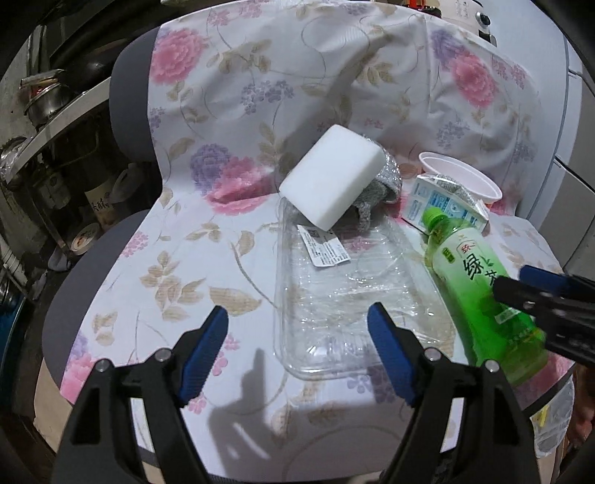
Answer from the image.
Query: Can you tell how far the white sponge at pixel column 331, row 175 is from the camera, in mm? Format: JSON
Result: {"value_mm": 213}
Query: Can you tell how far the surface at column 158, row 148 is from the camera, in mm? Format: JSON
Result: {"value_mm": 310}
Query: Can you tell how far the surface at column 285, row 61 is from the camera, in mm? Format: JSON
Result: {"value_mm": 230}
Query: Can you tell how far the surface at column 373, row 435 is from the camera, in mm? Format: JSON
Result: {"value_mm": 117}
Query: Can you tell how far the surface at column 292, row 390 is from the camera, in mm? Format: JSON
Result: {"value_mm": 143}
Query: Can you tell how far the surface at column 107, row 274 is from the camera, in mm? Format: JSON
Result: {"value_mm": 234}
